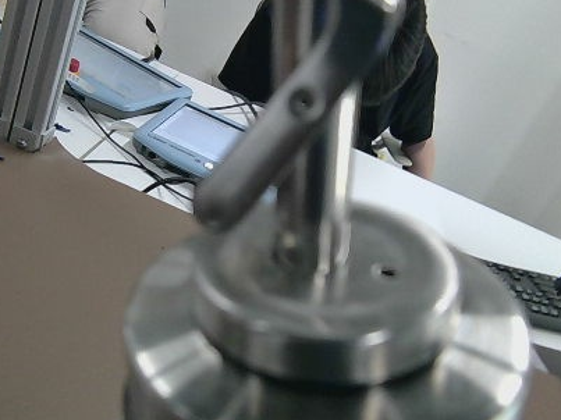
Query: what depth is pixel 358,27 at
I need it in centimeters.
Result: 13.1 centimeters
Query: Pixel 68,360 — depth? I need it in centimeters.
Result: 43.1 centimeters
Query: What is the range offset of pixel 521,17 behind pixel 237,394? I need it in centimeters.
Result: 218.8 centimeters
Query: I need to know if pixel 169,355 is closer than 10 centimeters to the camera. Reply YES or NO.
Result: NO
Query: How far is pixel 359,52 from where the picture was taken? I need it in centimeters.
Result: 13.3 centimeters
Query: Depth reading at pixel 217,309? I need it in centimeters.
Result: 14.0 centimeters
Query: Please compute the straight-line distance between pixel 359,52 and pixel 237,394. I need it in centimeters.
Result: 7.5 centimeters
